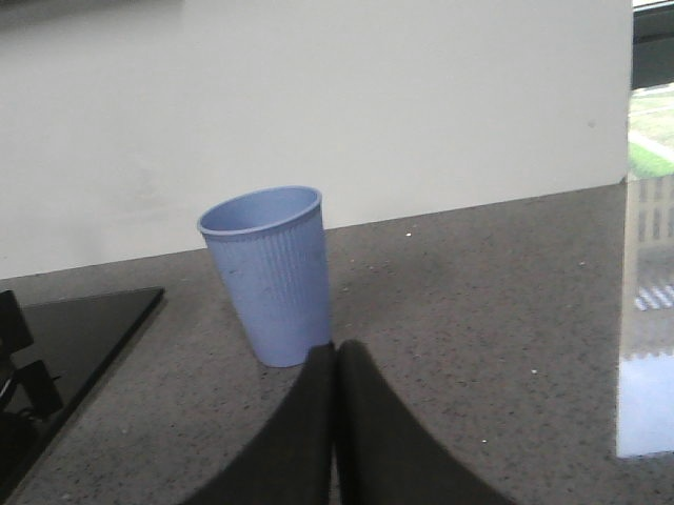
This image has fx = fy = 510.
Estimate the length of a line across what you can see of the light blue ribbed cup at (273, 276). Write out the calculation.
Real span ≈ 6.7 cm
Edge pixels: (230, 296), (324, 254)
Span in pixels = √((324 - 230)² + (296 - 254)²) = 103 px
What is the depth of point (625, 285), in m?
0.368
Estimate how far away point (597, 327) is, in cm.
33.1
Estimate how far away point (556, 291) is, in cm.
37.8
